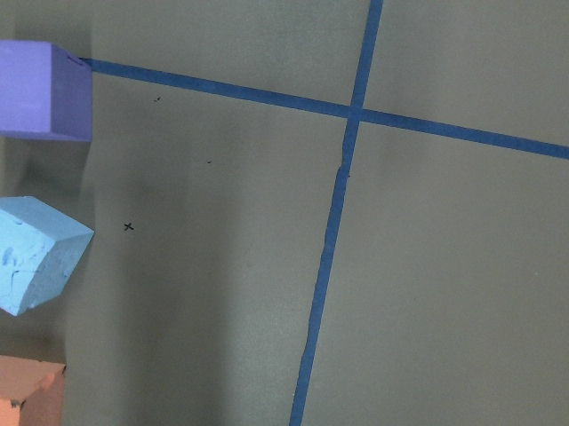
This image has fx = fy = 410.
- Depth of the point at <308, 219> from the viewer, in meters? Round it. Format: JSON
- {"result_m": 0.34}
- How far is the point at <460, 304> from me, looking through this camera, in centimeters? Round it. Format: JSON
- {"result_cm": 35}
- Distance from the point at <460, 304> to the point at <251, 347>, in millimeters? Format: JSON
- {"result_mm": 181}
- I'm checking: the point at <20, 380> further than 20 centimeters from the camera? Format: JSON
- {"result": true}
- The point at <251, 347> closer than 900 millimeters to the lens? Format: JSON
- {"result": true}
